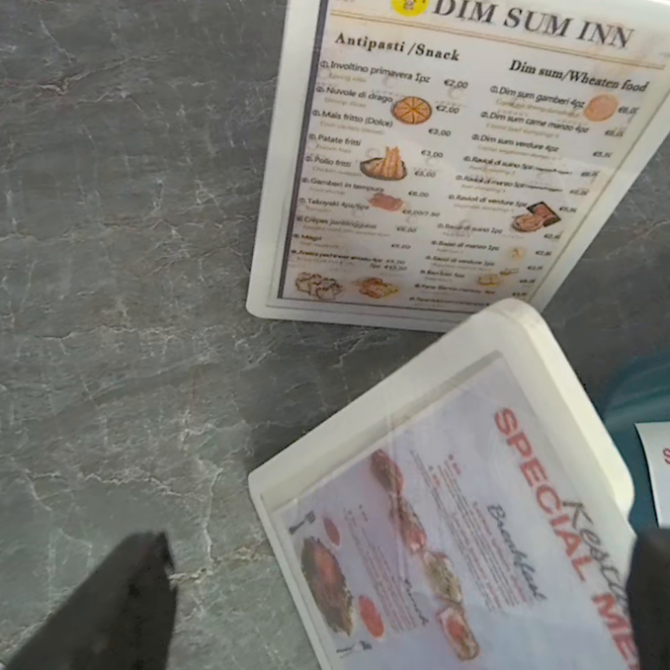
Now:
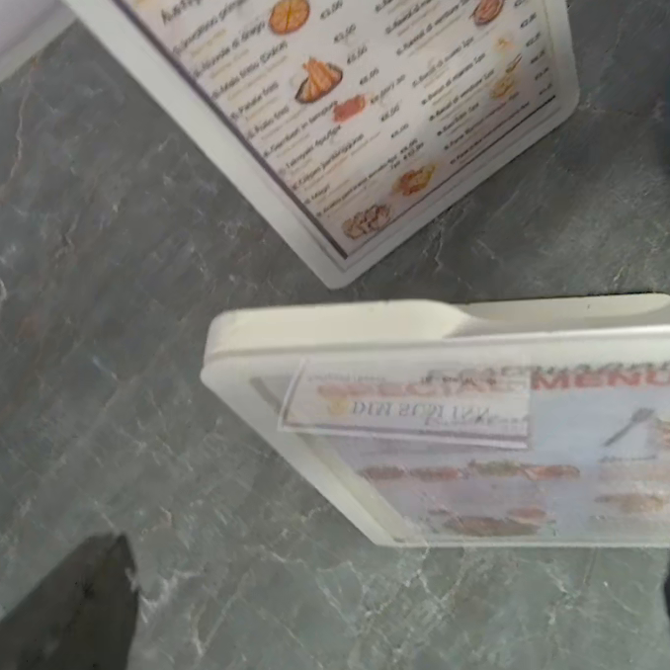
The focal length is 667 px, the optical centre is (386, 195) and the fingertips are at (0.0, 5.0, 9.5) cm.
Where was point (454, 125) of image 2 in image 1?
[436, 276]
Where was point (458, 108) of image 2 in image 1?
[449, 266]
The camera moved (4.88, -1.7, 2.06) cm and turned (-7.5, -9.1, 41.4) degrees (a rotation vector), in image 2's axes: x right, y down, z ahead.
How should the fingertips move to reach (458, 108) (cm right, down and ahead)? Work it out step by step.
Same point in image 1: (449, 266)
Lens distortion: small
With the camera's turn undone = (449, 266) rotated by (7.5, 9.1, -41.4) degrees = (551, 88)
Disparity in x = 551 - 458 = 93 px
Pixels from centre = 551 - 386 = 165 px
Depth = (focal length · move right - pixels from centre · move ahead) / disparity = (667 · 4.88 - 165 · 2.06) / 93 = (3254.96 - 339.9) / 93 = 2915.06 / 93 = 31.3 cm
Right of the camera ≈ 3.4 cm
Down from the camera ≈ -3.8 cm
From the fingertips = (right, down, depth) - fingertips = (3.4, -3.8, 31.3) - (0.0, 5.0, 9.5) = (3.4, -8.8, 21.8) cm
Is that point where the fingertips would close? no
